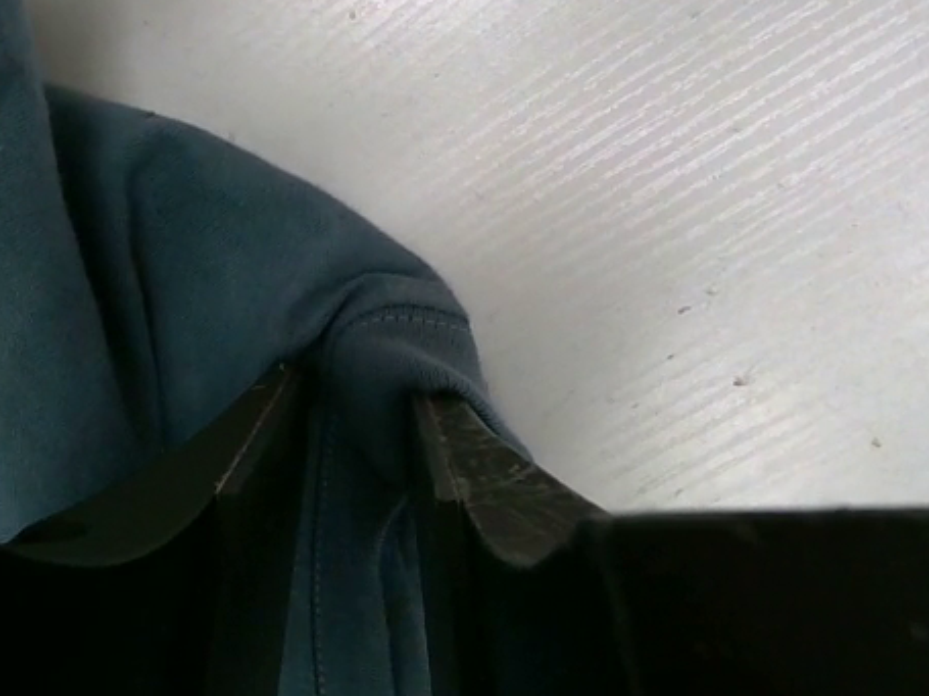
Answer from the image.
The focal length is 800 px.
Quick one: is the blue cloth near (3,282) leftward of the tool tip? Write 1 for yes and 0 for no.
Answer: 1
Along the viewing direction, how far away is the blue cloth? Use a full sentence.
Answer: Measured from the camera, the blue cloth is 114 mm away.
